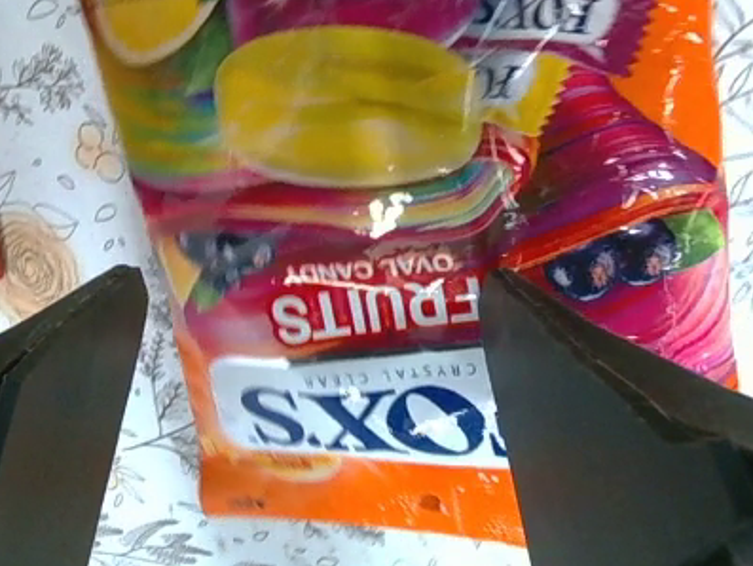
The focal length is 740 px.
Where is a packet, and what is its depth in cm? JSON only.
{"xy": [397, 10], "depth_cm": 12.8}
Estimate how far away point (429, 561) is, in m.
0.20
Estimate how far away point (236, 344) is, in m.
0.17
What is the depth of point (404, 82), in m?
0.13
